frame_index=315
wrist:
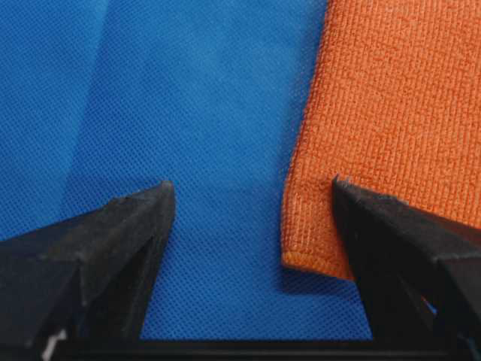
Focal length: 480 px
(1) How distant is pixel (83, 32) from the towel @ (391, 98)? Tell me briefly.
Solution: About 114 mm apart.
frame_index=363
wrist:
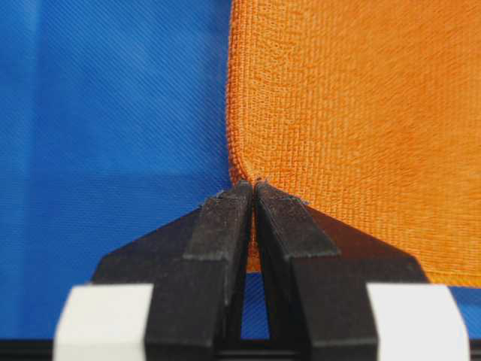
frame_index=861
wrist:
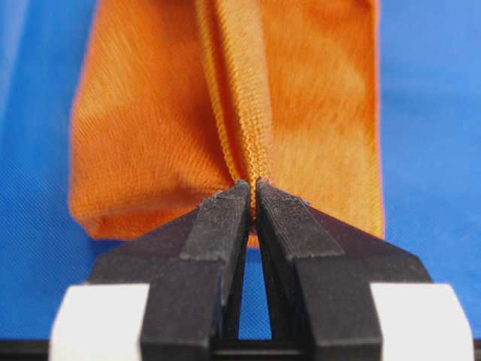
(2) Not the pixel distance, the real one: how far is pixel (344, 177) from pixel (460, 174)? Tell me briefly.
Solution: Close to 58 mm.
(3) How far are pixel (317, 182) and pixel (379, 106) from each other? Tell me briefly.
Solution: 56 mm or so.
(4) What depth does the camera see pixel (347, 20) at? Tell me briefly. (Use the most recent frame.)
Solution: Roughly 257 mm from the viewpoint.
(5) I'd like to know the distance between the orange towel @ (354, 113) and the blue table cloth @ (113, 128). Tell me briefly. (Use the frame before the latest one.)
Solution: That's roughly 91 mm.
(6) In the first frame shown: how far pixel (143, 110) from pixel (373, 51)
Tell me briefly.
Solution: About 82 mm, straight-line.
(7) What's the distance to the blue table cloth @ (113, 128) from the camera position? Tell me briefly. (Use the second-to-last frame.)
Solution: Roughly 184 mm.
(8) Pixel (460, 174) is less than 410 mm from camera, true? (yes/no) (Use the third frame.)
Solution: Yes
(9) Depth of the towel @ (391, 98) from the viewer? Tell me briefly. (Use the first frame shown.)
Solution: I'd estimate 157 mm.
